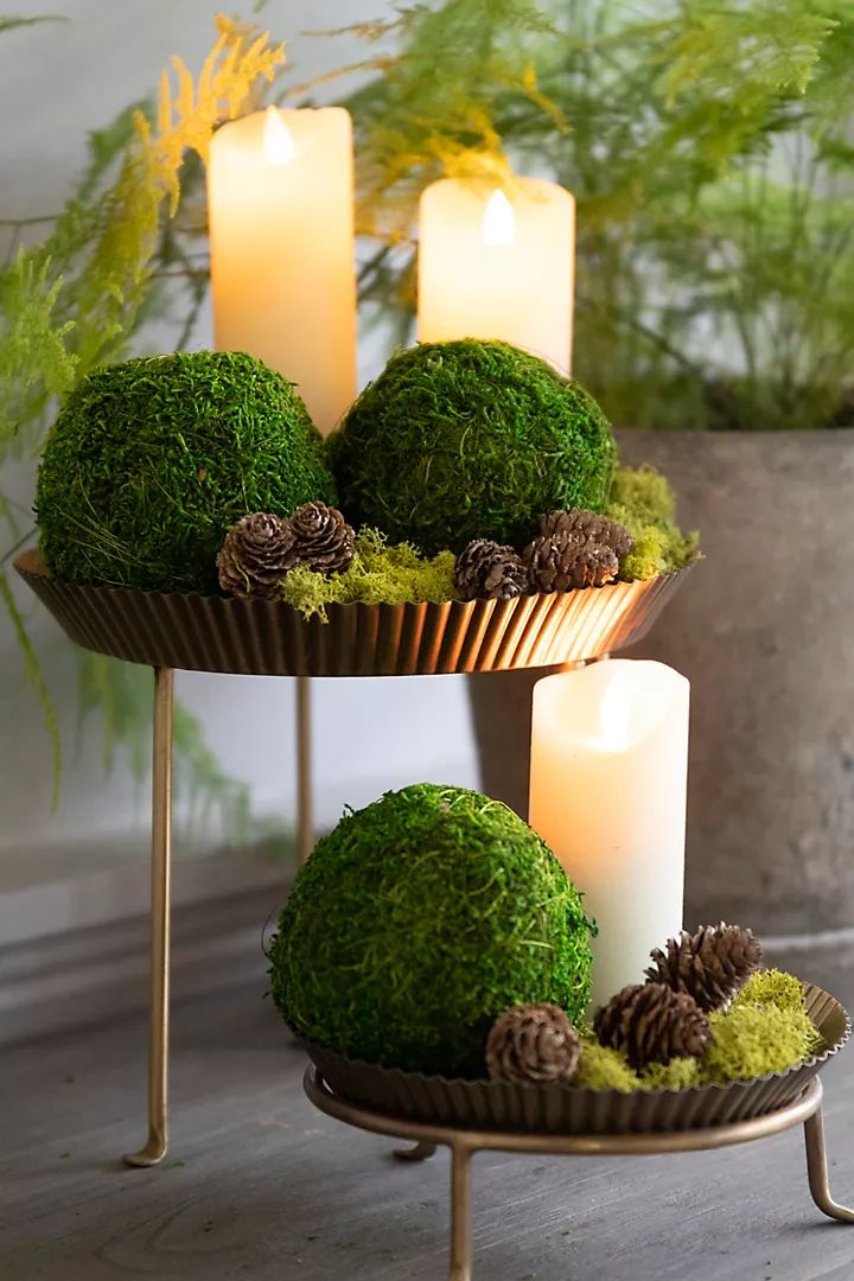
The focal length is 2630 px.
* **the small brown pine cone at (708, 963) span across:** 0.04m
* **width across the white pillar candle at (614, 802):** 0.07m
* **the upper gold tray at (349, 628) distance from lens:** 1.23m
